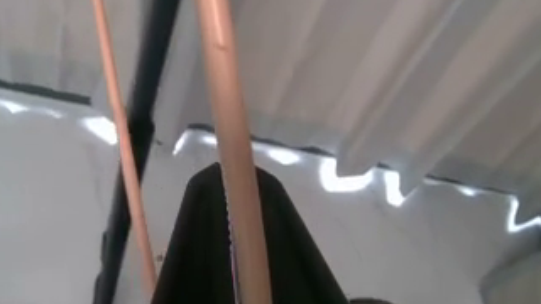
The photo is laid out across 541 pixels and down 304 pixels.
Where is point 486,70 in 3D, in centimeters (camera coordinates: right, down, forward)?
(45.0, -17.1, 126.2)

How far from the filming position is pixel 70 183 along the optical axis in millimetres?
1240

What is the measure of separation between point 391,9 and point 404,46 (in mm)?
91

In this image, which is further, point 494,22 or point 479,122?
point 479,122

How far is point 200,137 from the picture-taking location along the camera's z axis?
4.723 ft

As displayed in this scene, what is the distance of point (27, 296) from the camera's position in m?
1.044

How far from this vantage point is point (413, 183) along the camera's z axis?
59.57 inches

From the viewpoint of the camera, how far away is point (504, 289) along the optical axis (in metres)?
1.422

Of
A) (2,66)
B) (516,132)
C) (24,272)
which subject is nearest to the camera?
(24,272)

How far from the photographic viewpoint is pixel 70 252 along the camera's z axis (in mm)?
1137

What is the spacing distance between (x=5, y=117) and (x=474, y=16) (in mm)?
1064

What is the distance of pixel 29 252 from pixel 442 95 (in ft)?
3.255

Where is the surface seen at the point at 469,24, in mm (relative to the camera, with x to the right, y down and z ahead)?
(386, -250, 1177)

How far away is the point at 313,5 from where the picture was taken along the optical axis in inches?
46.51

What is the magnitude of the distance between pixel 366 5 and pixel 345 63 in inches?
6.26

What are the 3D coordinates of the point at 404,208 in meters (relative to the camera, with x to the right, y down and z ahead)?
(0.355, 0.156, 1.540)

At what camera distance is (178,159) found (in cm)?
138.7

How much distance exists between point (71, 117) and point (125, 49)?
0.850 feet

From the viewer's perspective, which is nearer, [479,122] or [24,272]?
[24,272]

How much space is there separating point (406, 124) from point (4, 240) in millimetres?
985

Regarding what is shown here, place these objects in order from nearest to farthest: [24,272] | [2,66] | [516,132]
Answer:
[24,272]
[2,66]
[516,132]

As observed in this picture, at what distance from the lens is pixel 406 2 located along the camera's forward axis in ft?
3.849

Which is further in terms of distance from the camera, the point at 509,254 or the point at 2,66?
the point at 509,254
